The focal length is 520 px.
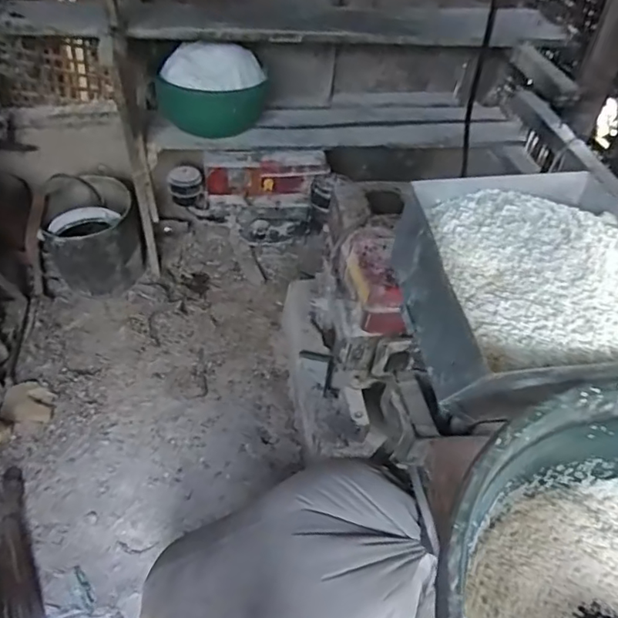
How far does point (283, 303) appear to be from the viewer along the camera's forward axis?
2060 mm

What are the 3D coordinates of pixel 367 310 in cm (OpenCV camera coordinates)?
(13.0, 0.8, 123.7)

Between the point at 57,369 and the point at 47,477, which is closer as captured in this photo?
the point at 47,477

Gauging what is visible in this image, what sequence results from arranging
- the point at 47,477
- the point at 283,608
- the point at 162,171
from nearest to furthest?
the point at 283,608
the point at 47,477
the point at 162,171

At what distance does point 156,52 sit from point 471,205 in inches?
60.84

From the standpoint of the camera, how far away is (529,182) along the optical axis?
69.3cm

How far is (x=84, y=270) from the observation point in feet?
6.478

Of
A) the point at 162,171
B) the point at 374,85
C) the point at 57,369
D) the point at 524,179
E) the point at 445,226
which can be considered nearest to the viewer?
the point at 445,226

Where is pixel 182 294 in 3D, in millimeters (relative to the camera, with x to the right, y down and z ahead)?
(-518, -53, 2085)

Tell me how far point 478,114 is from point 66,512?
2072mm

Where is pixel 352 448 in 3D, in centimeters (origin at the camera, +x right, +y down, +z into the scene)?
(12.0, 40.0, 147.0)

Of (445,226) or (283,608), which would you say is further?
(283,608)

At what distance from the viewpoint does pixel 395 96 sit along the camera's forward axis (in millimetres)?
2395

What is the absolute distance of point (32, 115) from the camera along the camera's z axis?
2059 mm

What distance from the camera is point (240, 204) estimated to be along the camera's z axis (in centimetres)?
209.3

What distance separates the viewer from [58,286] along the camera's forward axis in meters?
2.033

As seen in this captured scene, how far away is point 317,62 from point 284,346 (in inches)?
42.84

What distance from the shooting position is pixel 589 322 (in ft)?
1.603

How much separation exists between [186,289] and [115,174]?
52.8cm

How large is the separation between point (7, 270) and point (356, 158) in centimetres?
153.5

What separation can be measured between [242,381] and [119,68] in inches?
40.91

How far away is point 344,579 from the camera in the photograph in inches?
34.04

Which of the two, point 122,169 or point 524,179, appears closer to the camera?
point 524,179
